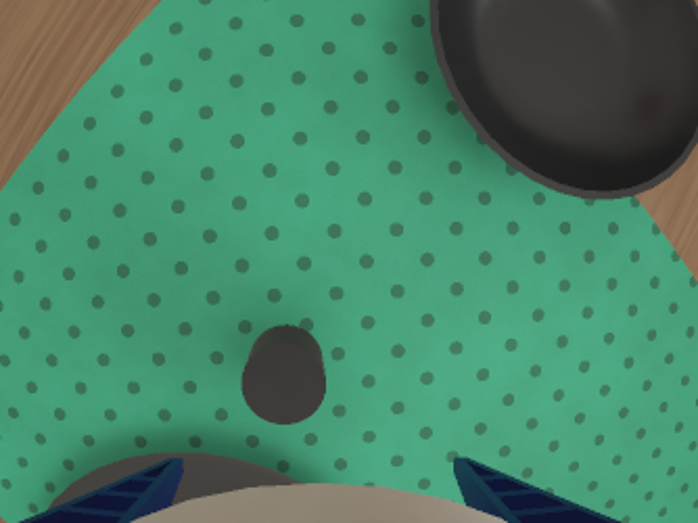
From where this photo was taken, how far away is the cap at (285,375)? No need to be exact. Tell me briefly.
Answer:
18 centimetres.
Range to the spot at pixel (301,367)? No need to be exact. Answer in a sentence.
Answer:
That's 18 centimetres.
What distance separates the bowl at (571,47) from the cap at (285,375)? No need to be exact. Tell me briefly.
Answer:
~17 centimetres
